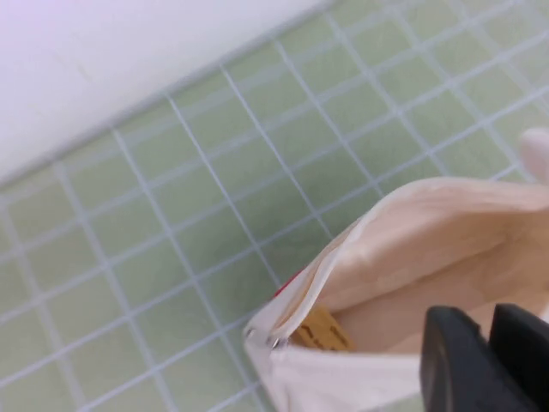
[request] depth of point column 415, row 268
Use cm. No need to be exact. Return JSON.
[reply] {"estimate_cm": 36}
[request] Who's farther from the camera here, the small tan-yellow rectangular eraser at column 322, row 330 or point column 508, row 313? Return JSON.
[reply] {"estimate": "small tan-yellow rectangular eraser at column 322, row 330"}
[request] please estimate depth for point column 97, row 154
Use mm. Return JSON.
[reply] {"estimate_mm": 389}
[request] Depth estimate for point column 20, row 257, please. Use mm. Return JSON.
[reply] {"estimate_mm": 357}
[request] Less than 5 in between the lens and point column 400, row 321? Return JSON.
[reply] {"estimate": false}
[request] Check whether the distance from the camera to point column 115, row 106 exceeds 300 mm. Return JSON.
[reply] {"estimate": true}
